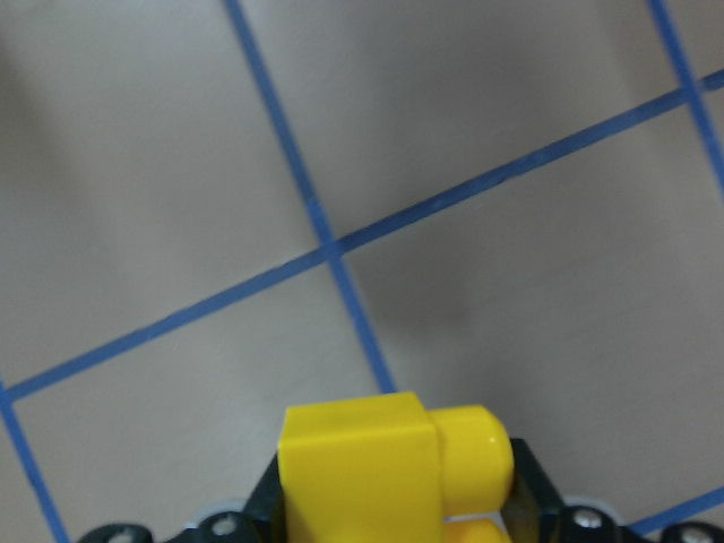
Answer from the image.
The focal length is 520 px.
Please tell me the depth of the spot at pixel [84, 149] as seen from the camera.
340 millimetres

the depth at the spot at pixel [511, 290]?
336 millimetres

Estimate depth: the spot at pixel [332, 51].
335 millimetres

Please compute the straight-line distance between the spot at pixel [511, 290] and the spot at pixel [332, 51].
191 millimetres

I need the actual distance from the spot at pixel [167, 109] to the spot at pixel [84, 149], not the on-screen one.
61 millimetres

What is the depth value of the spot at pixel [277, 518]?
117 millimetres

